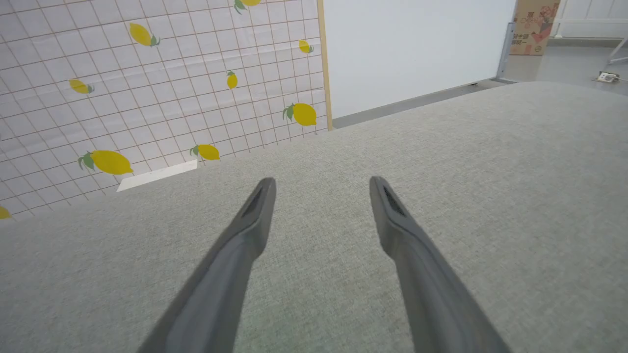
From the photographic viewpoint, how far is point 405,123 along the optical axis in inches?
12.52

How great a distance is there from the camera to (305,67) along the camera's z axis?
761mm

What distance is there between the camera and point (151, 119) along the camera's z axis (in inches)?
26.16

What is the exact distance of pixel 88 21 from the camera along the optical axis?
0.51 meters

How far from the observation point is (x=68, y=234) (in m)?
0.20

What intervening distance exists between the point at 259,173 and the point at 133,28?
0.59 m

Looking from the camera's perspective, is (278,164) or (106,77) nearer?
(278,164)

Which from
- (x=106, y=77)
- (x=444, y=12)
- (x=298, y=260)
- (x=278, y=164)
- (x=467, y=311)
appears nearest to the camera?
(x=467, y=311)

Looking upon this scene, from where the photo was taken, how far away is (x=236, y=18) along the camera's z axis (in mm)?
628

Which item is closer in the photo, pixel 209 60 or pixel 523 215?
pixel 523 215

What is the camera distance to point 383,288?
0.430 ft

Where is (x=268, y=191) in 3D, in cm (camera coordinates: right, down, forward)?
(-1.8, 1.0, 10.0)

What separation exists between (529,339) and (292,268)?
0.12 meters

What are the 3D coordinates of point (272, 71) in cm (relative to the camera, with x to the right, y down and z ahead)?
(-12.3, -29.5, 72.8)

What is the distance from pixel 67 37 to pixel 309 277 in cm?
75.9

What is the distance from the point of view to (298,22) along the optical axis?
69.1cm

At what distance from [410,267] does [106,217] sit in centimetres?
26.7

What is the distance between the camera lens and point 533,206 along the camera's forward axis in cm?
16.7

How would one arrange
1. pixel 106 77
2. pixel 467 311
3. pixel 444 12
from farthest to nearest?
pixel 444 12, pixel 106 77, pixel 467 311

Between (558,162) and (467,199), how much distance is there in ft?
0.37

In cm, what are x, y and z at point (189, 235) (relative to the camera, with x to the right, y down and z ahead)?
(-9.5, 5.2, 18.3)

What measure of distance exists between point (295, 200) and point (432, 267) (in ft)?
0.47
